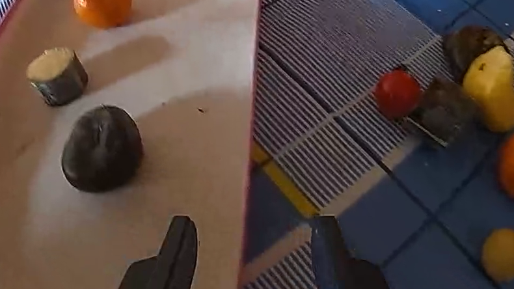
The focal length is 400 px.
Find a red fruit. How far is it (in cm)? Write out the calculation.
Location: (397, 92)
Opposite edges: (379, 111), (414, 77)
Span in pixels = sqrt((414 - 379)^2 + (111 - 77)^2) = 49 px
Actual span ≈ 2.6 cm
Distance from the camera = focal length * actual span / span in pixels = 400 * 2.6 / 49 = 21.2 cm
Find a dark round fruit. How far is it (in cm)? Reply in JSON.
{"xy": [101, 148], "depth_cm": 18.0}
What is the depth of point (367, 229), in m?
0.181
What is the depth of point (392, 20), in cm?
25.8
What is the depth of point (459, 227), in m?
0.178
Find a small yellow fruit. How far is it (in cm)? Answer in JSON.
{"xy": [507, 253], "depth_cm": 14.9}
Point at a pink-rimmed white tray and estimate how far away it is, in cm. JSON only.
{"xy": [249, 82], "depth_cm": 22.5}
